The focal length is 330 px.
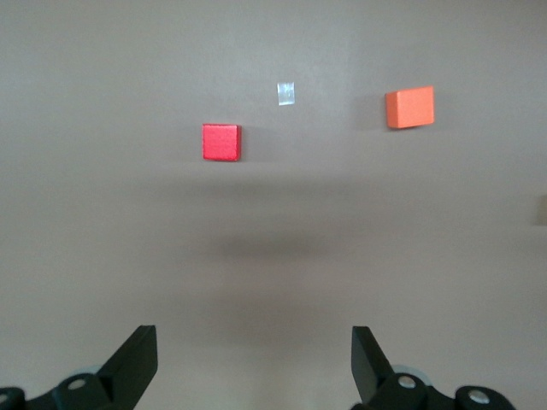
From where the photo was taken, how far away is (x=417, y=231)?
539mm

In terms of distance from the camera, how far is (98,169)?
51.4 centimetres

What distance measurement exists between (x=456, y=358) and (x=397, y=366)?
0.350 feet

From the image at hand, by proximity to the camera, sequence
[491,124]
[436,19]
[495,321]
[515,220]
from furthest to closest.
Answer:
[495,321]
[515,220]
[491,124]
[436,19]

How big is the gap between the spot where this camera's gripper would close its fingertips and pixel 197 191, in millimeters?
387

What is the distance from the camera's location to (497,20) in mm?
459

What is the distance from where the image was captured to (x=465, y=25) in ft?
1.510

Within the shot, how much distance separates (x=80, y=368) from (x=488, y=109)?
2.693ft

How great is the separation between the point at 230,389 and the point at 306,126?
0.499 m

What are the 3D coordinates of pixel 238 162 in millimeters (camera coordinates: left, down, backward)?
(59, -71, -511)

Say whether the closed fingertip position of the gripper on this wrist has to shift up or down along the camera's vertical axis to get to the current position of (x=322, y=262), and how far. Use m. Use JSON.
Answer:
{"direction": "down", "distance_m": 0.028}

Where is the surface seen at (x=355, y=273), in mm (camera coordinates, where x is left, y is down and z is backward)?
(-133, 110, -558)

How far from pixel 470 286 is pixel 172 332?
0.528m

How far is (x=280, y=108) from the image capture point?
1.608 ft

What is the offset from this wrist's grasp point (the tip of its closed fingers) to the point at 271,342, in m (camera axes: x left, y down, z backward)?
(-0.002, 0.179, -0.429)

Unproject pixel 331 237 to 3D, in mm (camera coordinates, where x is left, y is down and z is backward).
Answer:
(-90, 46, -542)

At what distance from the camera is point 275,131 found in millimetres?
499

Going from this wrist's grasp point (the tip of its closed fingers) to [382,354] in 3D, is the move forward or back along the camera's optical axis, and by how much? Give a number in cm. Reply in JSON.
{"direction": "back", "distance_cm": 4.1}

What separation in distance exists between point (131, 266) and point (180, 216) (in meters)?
0.126

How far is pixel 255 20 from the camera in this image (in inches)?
18.11

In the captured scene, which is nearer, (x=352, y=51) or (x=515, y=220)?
(x=352, y=51)

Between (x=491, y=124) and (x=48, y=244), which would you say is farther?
(x=48, y=244)

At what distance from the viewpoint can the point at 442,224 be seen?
53.6 cm

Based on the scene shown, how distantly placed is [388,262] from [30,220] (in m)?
0.594

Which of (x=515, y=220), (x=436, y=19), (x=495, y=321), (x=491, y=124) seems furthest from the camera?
(x=495, y=321)

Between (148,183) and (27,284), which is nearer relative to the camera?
(148,183)

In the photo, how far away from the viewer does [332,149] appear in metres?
0.506
